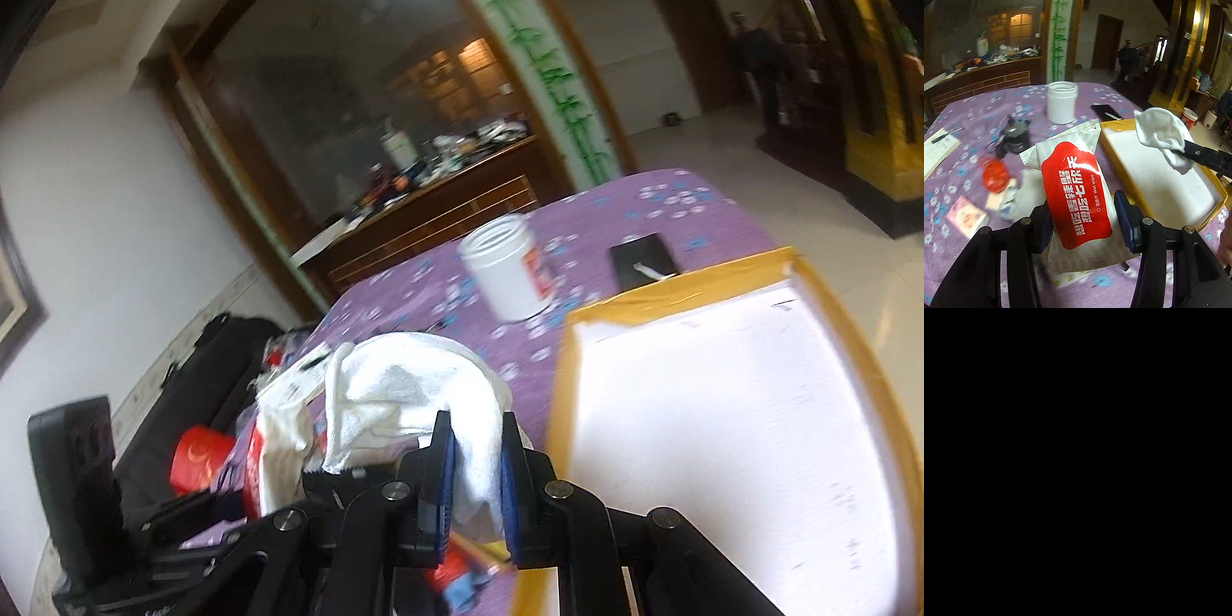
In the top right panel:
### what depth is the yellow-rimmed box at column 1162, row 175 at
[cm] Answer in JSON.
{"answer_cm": 30.0}

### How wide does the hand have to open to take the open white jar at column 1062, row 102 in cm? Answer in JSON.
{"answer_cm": 7.8}

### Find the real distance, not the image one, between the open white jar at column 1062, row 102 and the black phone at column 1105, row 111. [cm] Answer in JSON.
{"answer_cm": 17.7}

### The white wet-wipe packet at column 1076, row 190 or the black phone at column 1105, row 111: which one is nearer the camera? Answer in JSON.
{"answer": "white wet-wipe packet"}

